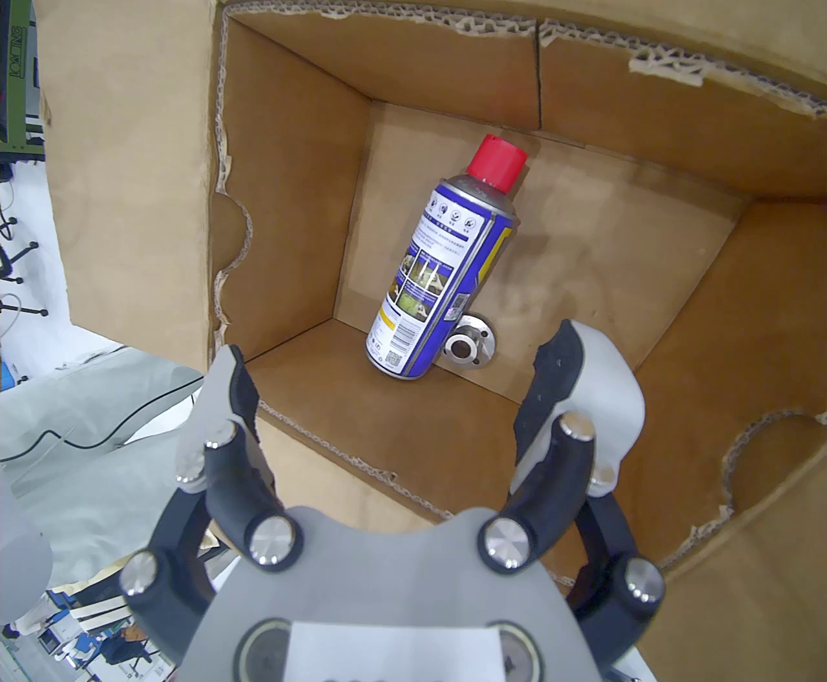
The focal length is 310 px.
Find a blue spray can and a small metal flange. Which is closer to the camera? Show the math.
Blue spray can: at (446, 265), depth ≈ 21.7 cm
Small metal flange: at (471, 349), depth ≈ 28.2 cm
Comparison: 21.7 < 28.2
Answer: blue spray can
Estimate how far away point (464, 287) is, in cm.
22.9
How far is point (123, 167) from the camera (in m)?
0.169
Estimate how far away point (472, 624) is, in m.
0.046
